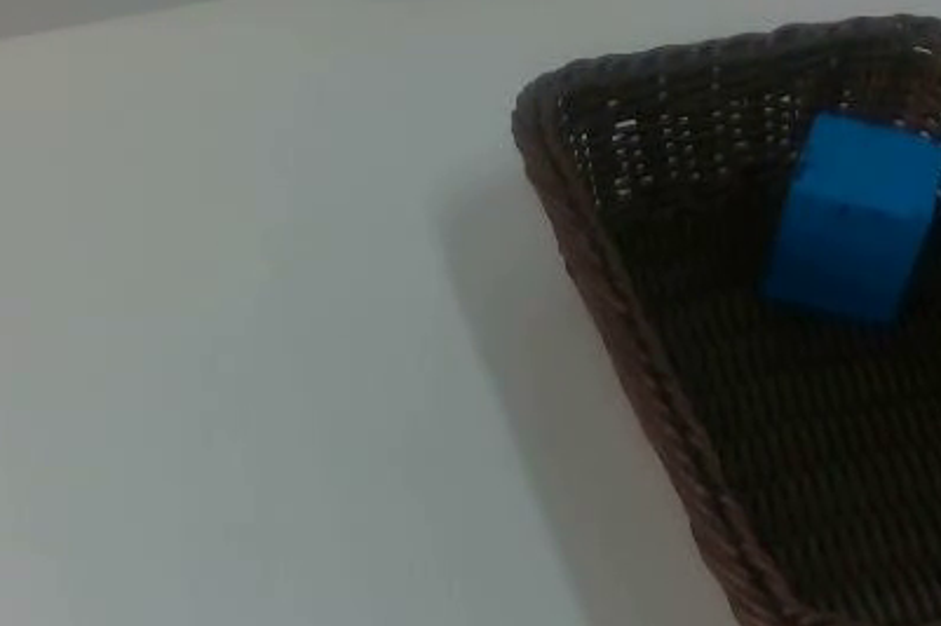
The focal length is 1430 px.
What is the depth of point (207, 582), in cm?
49.7
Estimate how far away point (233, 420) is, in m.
0.55
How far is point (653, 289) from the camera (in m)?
0.56
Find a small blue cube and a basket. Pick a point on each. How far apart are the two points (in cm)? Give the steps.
Small blue cube: at (860, 209), depth ≈ 50.8 cm
Basket: at (876, 479), depth ≈ 49.7 cm
Difference across the image ≈ 9.5 cm
Depth difference = 50.8 - 49.7 = 1.1 cm
Total distance = sqrt(difference across the image^2 + depth difference^2) = sqrt(9.5^2 + 1.1^2) = 9.6 cm
